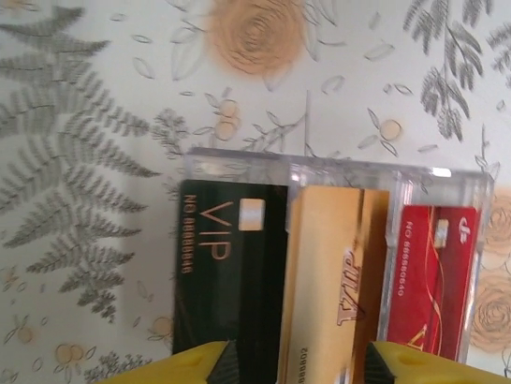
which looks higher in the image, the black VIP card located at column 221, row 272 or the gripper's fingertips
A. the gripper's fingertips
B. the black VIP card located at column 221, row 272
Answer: B
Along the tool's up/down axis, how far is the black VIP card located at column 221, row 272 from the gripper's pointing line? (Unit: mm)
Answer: 5 mm up
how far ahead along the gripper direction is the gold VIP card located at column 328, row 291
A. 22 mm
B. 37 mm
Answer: B
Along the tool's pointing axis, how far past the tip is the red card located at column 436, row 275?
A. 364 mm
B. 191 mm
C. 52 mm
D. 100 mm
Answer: C
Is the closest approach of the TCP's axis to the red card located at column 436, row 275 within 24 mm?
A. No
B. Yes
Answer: A
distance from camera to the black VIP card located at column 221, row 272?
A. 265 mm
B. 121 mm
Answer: B
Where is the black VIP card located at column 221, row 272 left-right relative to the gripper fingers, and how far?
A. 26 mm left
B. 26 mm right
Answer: A
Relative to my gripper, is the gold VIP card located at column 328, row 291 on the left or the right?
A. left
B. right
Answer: B
